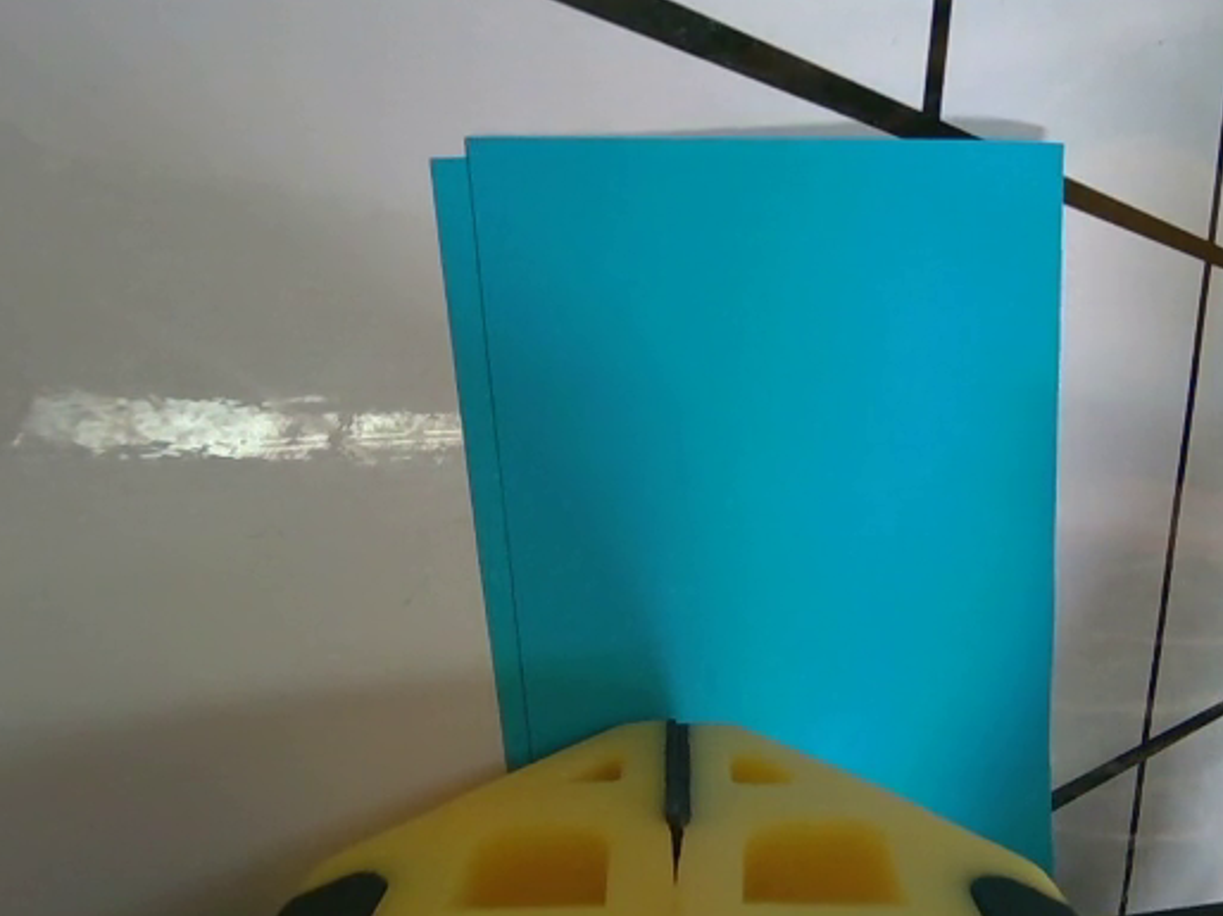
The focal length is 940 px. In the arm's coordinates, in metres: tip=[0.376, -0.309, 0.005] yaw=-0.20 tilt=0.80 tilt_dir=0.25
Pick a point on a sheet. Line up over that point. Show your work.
Sheet: at (786, 446)
Where the gripper would land: (657, 759)
Gap right in the picture ≈ 0.017 m
Gap up in the picture ≈ 0.031 m
Picture right, in the arm's axes = (cos(yaw), sin(yaw)) = (cos(-0.20), sin(-0.20)) = (0.980, -0.199)
Picture up, in the arm's axes = (-sin(yaw), cos(yaw)) = (0.199, 0.980)
Move = gap right × picture right + gap up × picture up = 0.017 × (0.980, -0.199) + 0.031 × (0.199, 0.980) = (0.023, 0.027) m
New position = tip + move = (0.376, -0.309) + (0.023, 0.027) = (0.399, -0.282) m
Distance to move = √(0.023² + 0.027²) = 0.035 m
Already lined up (within 0.02 m)? 0.035 ≥ 0.02, so no
